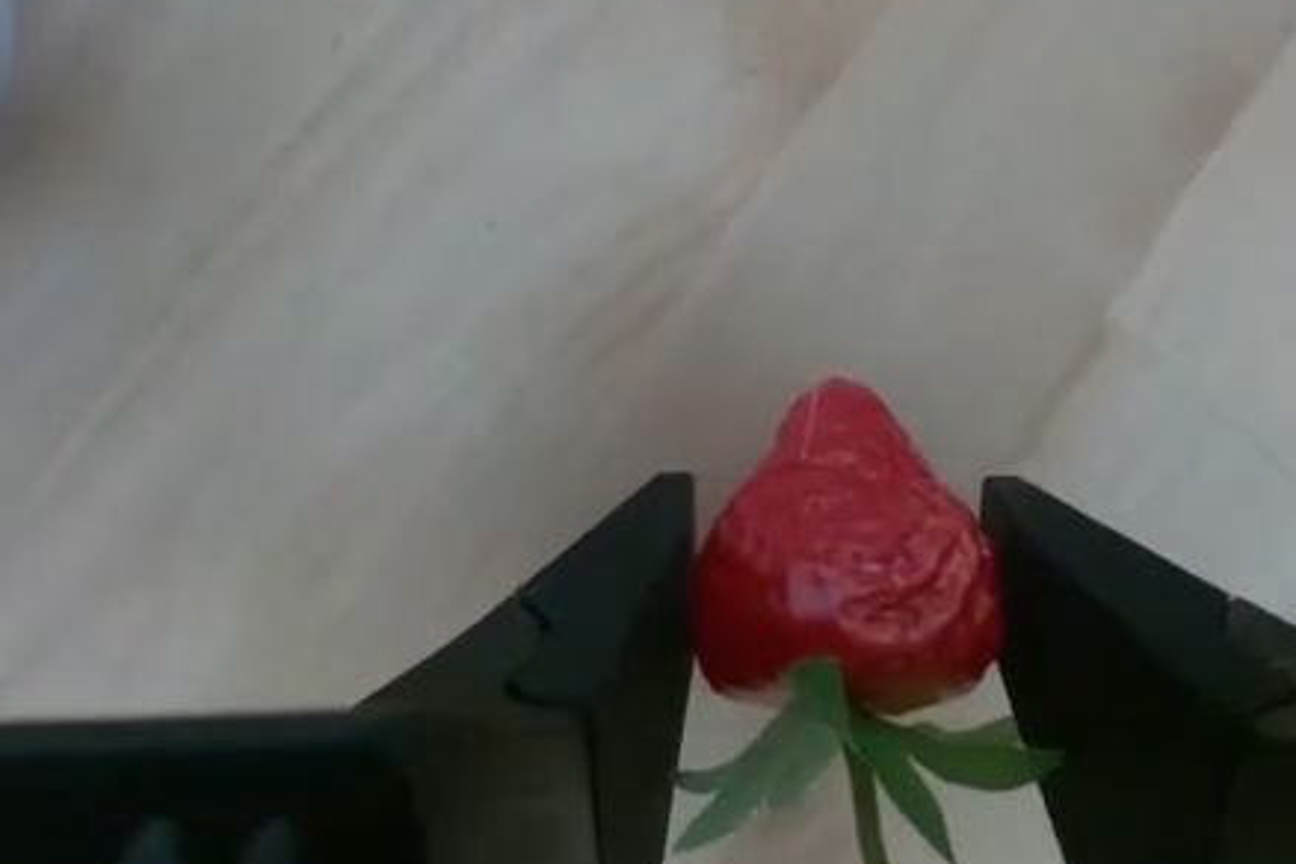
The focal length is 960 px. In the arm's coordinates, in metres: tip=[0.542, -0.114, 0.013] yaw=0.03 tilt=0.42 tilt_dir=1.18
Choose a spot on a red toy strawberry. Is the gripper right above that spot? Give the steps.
Red toy strawberry: at (844, 560)
Where the gripper would land: (854, 527)
Error right in the image ≈ -0.007 m
Error up in the image ≈ 0.000 m
Image right, in the arm's axes = (cos(yaw), sin(yaw)) = (cos(0.03), sin(0.03)) = (1.000, 0.030)
Image up, in the arm's axes = (-sin(yaw), cos(yaw)) = (-0.030, 1.000)
Move = error right × image right + error up × image up = -0.007 × (1.000, 0.030) + 0.000 × (-0.030, 1.000) = (-0.007, 0.000) m
Target = tip + move = (0.542, -0.114) + (-0.007, 0.000) = (0.535, -0.114) m
Length of the move = √((-0.007)² + 0.000²) = 0.007 m
Lined up (within 0.02 m)? 0.007 < 0.02, so yes
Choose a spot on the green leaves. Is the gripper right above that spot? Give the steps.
Green leaves: at (850, 747)
Where the gripper would land: (854, 527)
Error right in the image ≈ -0.007 m
Error up in the image ≈ -0.017 m
Image right, in the arm's axes = (cos(yaw), sin(yaw)) = (cos(0.03), sin(0.03)) = (1.000, 0.030)
Image up, in the arm's axes = (-sin(yaw), cos(yaw)) = (-0.030, 1.000)
Move = error right × image right + error up × image up = -0.007 × (1.000, 0.030) + (-0.017) × (-0.030, 1.000) = (-0.006, -0.017) m
Target = tip + move = (0.542, -0.114) + (-0.006, -0.017) = (0.536, -0.131) m
Length of the move = √((-0.006)² + (-0.017)²) = 0.018 m
Lined up (within 0.02 m)? 0.018 < 0.02, so yes
